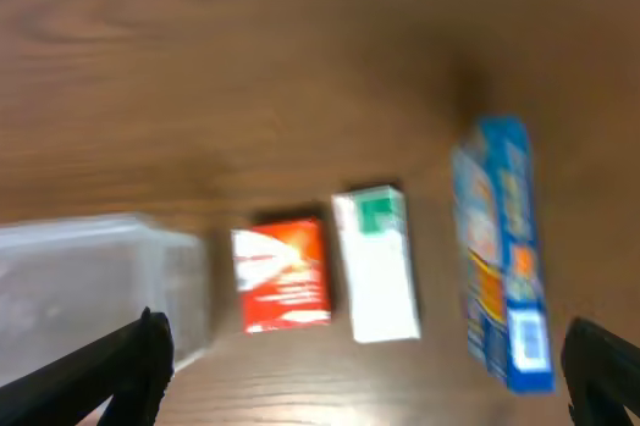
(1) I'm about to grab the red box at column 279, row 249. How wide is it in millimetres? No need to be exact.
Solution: Close to 72 millimeters.
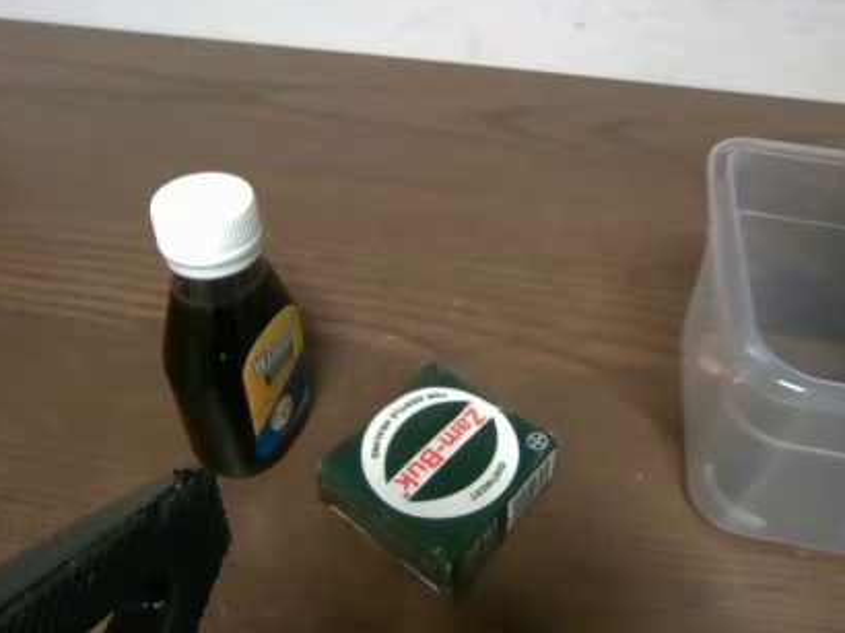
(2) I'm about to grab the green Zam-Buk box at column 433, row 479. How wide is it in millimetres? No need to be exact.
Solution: Close to 64 millimeters.
